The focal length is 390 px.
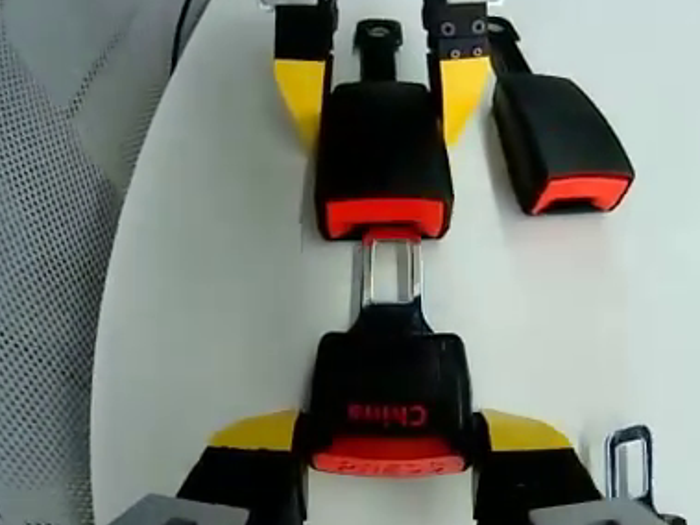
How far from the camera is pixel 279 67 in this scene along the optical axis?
0.138m

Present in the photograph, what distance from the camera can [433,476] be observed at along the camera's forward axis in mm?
115

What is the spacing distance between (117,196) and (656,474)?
0.289 metres

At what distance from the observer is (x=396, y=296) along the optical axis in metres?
0.139

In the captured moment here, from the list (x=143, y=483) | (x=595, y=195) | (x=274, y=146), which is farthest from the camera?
(x=274, y=146)

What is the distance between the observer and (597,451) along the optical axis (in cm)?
11.2

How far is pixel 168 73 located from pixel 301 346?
21.2 centimetres

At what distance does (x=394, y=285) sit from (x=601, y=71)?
0.211m

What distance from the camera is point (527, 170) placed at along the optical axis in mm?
143

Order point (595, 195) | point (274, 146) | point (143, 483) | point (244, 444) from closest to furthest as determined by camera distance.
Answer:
1. point (244, 444)
2. point (143, 483)
3. point (595, 195)
4. point (274, 146)

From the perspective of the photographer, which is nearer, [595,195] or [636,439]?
[636,439]

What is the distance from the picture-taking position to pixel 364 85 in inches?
6.31

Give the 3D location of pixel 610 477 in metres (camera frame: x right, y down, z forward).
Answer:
(0.095, 0.082, 0.105)

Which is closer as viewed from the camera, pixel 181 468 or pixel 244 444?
pixel 244 444

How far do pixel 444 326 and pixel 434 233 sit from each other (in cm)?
3.6

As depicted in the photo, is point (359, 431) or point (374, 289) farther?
point (374, 289)

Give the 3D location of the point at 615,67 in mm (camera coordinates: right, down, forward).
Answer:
(184, -136, 201)

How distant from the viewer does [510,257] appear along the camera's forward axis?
0.147 metres

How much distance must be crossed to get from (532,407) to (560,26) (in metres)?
0.265

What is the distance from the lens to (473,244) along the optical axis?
0.493 ft

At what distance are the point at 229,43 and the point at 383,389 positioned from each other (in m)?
0.230

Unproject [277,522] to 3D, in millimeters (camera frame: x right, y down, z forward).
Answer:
(-15, 51, 63)

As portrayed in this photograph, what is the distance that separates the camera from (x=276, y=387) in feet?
0.431
